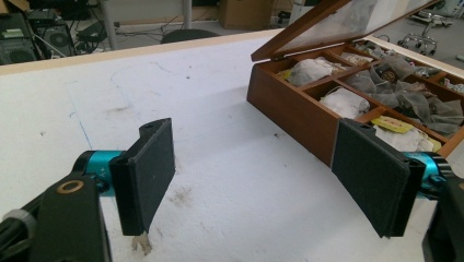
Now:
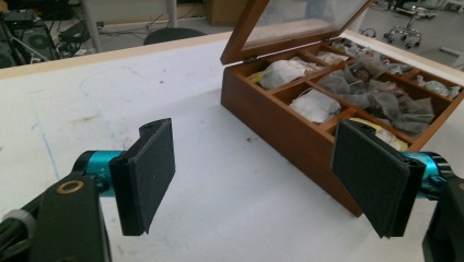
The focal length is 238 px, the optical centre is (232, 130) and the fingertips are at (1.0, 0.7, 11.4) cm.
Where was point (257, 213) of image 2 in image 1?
[288, 205]
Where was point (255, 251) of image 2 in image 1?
[289, 240]
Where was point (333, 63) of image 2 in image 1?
[358, 64]
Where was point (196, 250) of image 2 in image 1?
[231, 236]
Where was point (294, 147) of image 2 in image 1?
[324, 143]
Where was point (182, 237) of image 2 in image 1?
[217, 224]
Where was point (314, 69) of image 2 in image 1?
[340, 69]
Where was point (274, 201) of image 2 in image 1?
[303, 194]
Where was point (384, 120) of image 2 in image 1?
[414, 119]
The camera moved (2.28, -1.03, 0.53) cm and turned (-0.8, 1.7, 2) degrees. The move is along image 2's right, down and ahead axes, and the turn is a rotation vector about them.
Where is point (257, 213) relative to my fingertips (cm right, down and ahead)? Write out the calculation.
Match in image 1: (288, 205)
Lens distortion: small
Without the rotation = (288, 205) rotated by (0.8, -1.7, -2) degrees = (283, 199)
Shift in x = 283 − 257 = 26 px
Pixels from centre = 283 − 232 = 51 px
Depth = (focal length × move right − pixels from centre × move ahead) ÷ shift = (238 × 2.28 − 51 × 0.53) ÷ 26 = (542.64 − 27.03) ÷ 26 = 515.61 ÷ 26 = 19.8 cm
Right of the camera = (x − centre x) × depth ÷ focal length = (257 − 232) × 19.8 ÷ 238 = 2.1 cm
Down from the camera = (y − centre y) × depth ÷ focal length = (213 − 130) × 19.8 ÷ 238 = 6.9 cm
From the fingertips = (right, down, depth) − fingertips = (2.1, 6.9, 19.8) − (1.0, 0.7, 11.4) = (1.1, 6.2, 8.4) cm
Between the fingers? no
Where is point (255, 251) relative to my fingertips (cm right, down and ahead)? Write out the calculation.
Match in image 1: (289, 240)
Lens distortion: small
Without the rotation = (289, 240) rotated by (0.8, -1.7, -2) degrees = (285, 233)
Shift in x = 285 − 255 = 30 px
Pixels from centre = 285 − 232 = 53 px
Depth = (focal length × move right − pixels from centre × move ahead) ÷ shift = (238 × 2.28 − 53 × 0.53) ÷ 30 = (542.64 − 28.09) ÷ 30 = 514.55 ÷ 30 = 17.2 cm
Right of the camera = (x − centre x) × depth ÷ focal length = (255 − 232) × 17.2 ÷ 238 = 1.7 cm
Down from the camera = (y − centre y) × depth ÷ focal length = (251 − 130) × 17.2 ÷ 238 = 8.7 cm
From the fingertips = (right, down, depth) − fingertips = (1.7, 8.7, 17.2) − (1.0, 0.7, 11.4) = (0.7, 8.0, 5.8) cm
Between the fingers? no
